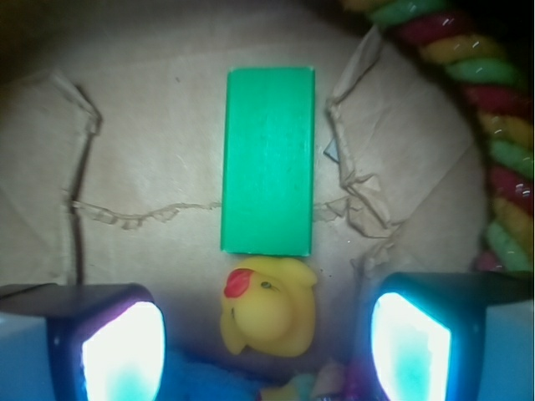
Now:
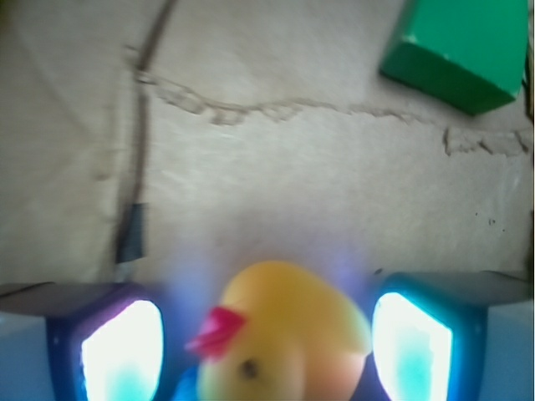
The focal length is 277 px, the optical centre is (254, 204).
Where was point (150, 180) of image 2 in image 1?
[88, 272]
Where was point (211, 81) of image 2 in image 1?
[119, 200]
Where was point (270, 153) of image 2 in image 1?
[162, 244]
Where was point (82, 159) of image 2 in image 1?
[46, 263]
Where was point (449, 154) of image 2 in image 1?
hidden
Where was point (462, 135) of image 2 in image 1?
hidden
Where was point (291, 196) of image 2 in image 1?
[178, 271]
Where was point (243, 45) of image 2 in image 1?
[137, 172]
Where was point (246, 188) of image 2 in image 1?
[149, 269]
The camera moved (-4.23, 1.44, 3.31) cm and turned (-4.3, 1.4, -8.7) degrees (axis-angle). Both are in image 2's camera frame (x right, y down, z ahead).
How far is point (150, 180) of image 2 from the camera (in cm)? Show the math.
In image 1: (88, 272)
Lens distortion: small
With the camera's turn undone = (88, 272) rotated by (4.3, -1.4, 8.7) degrees = (74, 225)
Disparity in x = 74 - 150 = -76 px
Pixels from centre = 74 - 254 = -180 px
Depth = (focal length · move right - pixels from centre · move ahead) / disparity = (277 · (-4.23) - (-180) · 3.31) / (-76) = (-1171.71 - (-595.8)) / (-76) = -575.91 / (-76) = 7.6 cm
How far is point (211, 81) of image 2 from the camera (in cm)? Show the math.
In image 1: (119, 200)
Lens distortion: small
With the camera's turn undone = (119, 200) rotated by (4.3, -1.4, 8.7) degrees = (113, 158)
Disparity in x = 113 - 211 = -98 px
Pixels from centre = 113 - 254 = -141 px
Depth = (focal length · move right - pixels from centre · move ahead) / disparity = (277 · (-4.23) - (-141) · 3.31) / (-98) = (-1171.71 - (-466.71)) / (-98) = -705 / (-98) = 7.2 cm
